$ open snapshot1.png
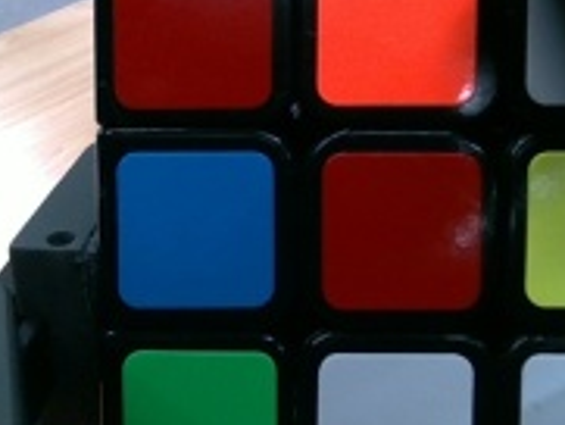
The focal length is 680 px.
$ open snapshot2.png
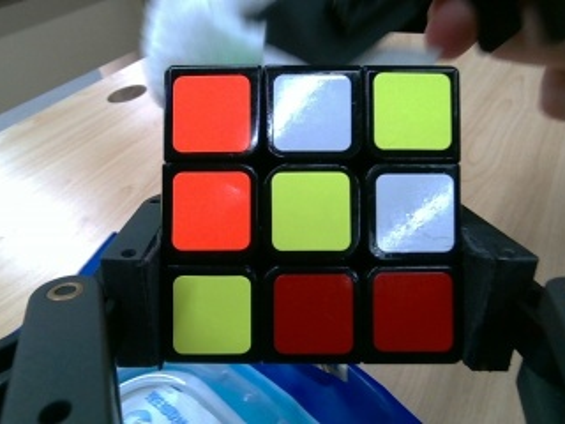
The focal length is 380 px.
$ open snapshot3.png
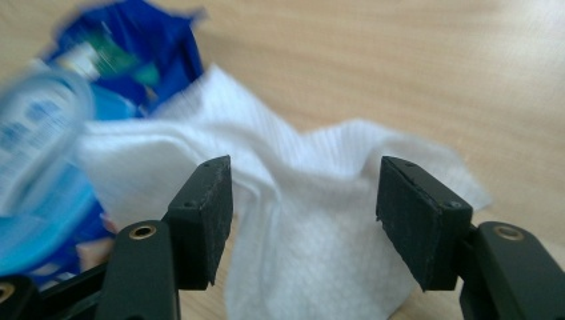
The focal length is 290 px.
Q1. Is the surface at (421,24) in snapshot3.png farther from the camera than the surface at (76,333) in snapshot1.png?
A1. Yes.

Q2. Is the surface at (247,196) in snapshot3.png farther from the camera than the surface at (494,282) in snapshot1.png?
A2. Yes.

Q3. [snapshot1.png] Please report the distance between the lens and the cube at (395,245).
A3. ~6.7 cm.

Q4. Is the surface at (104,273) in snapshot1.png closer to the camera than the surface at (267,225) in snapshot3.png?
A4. Yes.

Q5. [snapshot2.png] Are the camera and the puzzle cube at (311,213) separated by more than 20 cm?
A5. No.

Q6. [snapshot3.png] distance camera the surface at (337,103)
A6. ~14.6 cm.

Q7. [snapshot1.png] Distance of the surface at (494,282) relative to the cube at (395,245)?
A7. ~1.0 cm.

